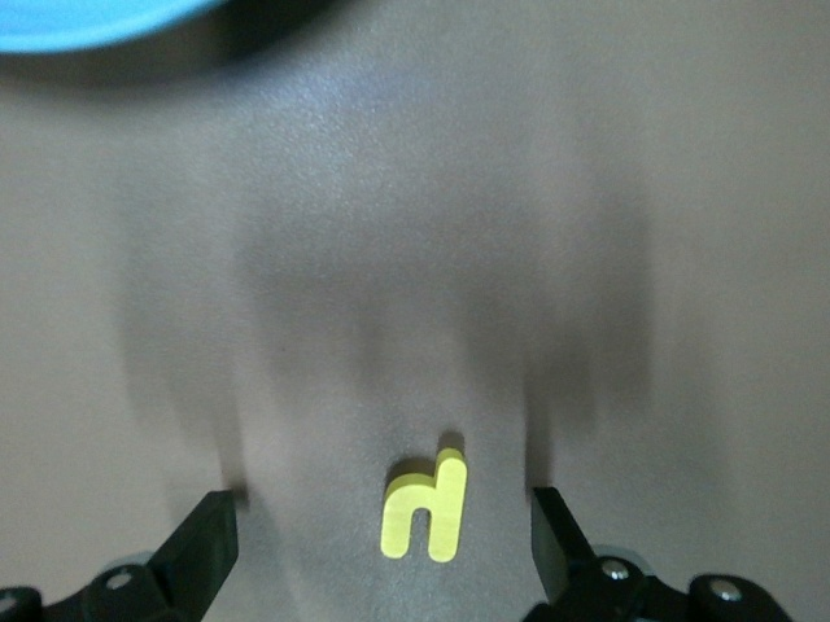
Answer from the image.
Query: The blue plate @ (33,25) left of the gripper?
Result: yes
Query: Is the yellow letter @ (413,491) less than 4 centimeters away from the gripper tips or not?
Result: yes
